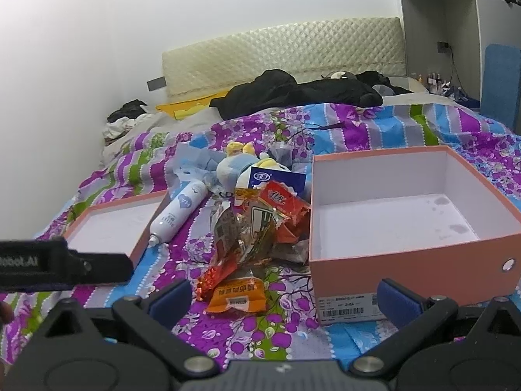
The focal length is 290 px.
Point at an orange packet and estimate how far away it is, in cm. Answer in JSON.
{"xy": [238, 295], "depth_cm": 41.5}
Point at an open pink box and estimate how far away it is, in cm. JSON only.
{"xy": [408, 274], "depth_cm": 31.0}
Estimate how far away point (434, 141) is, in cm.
80.2
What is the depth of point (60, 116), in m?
1.34
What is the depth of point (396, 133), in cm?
82.1
